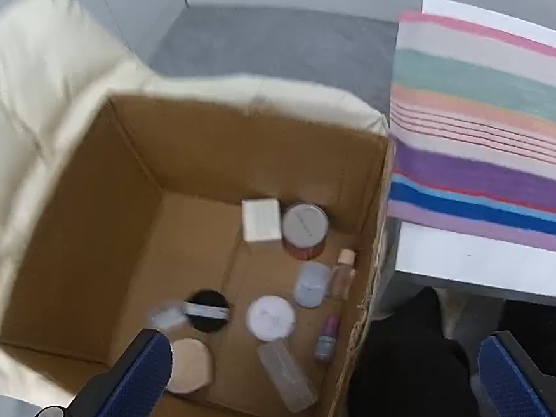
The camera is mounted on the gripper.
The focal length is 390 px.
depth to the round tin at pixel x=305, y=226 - 453 millimeters.
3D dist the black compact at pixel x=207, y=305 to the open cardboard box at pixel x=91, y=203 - 184 millimeters.
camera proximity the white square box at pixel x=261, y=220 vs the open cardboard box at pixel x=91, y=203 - The open cardboard box.
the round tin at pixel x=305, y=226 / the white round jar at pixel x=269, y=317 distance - 117 millimeters.
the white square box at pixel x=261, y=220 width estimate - 47 millimeters.
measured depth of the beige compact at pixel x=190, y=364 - 420 millimeters.
